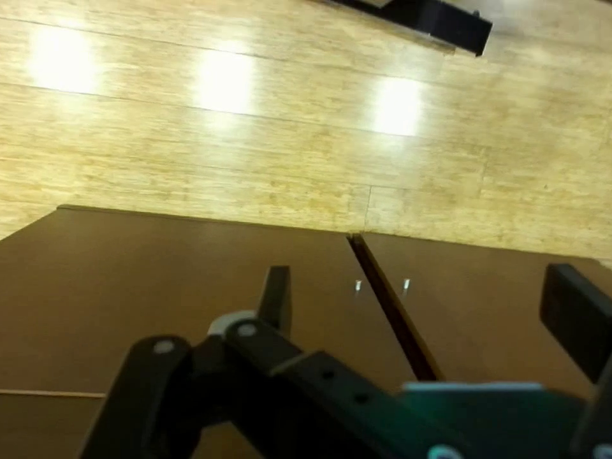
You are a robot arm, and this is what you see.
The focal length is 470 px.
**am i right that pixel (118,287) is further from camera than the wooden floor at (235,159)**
no

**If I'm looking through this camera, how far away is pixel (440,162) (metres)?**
Roughly 1.272 m from the viewpoint.

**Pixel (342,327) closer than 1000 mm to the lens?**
yes

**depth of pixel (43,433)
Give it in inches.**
Depth: 18.5 in.

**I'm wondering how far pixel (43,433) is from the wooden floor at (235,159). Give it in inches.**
My estimate is 33.4 in.

